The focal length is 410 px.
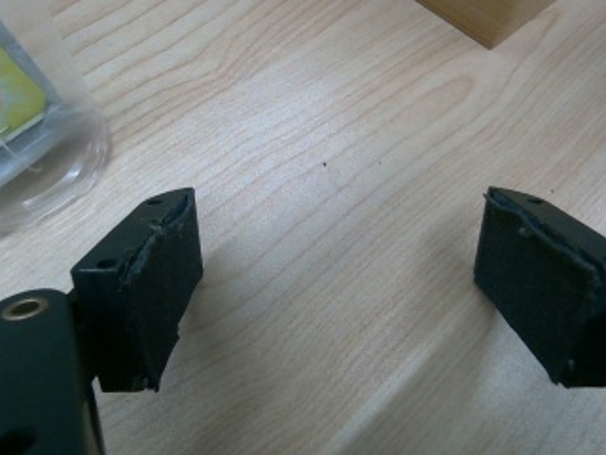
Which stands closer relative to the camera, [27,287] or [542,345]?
[542,345]

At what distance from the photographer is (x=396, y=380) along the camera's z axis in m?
0.093

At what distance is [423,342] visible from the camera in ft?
0.315

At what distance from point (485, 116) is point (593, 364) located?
0.081 metres

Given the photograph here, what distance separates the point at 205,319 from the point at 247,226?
26 millimetres

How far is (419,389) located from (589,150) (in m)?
0.088

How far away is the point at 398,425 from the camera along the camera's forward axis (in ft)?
0.291

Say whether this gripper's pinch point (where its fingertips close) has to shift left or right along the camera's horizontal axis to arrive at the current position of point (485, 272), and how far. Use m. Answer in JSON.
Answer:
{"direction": "right", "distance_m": 0.034}

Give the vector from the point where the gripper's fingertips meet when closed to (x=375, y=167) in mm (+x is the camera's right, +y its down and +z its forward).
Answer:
(14, -12, 9)

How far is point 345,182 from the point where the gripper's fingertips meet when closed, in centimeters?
1.2

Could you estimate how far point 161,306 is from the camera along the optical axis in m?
0.074

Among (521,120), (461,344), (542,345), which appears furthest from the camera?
(521,120)

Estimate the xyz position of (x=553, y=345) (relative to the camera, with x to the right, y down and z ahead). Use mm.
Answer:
(44, 21, 71)

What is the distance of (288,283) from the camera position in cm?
10.3

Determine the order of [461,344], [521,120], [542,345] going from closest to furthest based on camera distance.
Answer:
[542,345], [461,344], [521,120]

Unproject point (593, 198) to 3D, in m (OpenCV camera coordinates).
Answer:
(0.081, -0.008, 0.112)

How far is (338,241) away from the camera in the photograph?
0.352 ft

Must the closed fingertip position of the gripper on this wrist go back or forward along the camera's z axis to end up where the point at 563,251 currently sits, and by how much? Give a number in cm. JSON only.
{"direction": "back", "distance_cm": 4.0}

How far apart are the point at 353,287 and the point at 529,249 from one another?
0.041m

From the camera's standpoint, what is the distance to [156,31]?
14.1cm

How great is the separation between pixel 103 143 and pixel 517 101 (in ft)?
0.413

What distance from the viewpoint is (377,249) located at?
4.19 inches

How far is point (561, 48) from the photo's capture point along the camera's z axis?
0.448 feet

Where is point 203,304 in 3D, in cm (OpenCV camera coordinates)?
(-2.4, 1.9, 10.1)

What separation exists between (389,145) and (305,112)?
2.7cm

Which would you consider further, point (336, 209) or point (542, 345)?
point (336, 209)

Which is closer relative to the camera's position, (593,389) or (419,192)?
(593,389)
